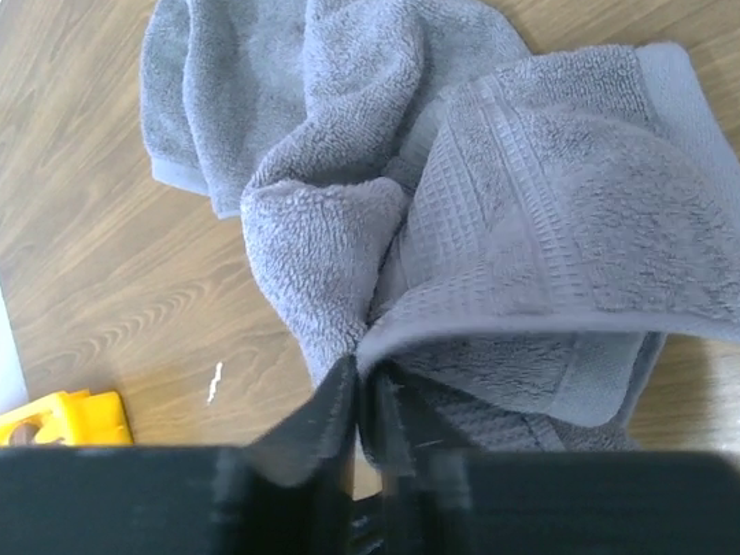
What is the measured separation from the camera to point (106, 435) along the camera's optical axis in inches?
20.06

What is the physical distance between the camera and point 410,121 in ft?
0.784

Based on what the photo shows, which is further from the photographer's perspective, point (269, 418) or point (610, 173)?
point (269, 418)

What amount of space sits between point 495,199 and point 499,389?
0.063 m

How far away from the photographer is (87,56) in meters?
0.489

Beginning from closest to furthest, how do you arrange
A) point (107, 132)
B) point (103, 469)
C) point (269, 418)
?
point (103, 469) → point (269, 418) → point (107, 132)

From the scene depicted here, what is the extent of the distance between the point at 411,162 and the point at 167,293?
295 mm

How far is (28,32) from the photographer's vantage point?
56.6 centimetres

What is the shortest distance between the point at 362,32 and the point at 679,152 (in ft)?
0.467

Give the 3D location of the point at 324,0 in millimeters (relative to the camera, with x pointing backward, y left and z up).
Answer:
(-257, 22, 132)

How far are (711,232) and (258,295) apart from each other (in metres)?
0.281

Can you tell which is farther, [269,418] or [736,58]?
[269,418]

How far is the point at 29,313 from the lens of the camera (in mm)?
681

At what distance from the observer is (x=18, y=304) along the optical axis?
0.704m

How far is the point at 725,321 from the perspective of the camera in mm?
149

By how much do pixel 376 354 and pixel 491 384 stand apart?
1.80 inches

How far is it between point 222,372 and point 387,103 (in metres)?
0.267

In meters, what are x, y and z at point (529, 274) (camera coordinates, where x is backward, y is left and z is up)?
(-0.153, -0.046, 0.001)

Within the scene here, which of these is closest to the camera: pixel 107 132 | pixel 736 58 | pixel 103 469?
pixel 103 469

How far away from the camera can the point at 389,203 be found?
192mm

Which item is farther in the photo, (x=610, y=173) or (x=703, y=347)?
(x=703, y=347)

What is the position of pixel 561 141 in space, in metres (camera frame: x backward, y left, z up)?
(-0.179, -0.064, 0.045)

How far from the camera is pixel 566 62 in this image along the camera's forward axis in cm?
19.7
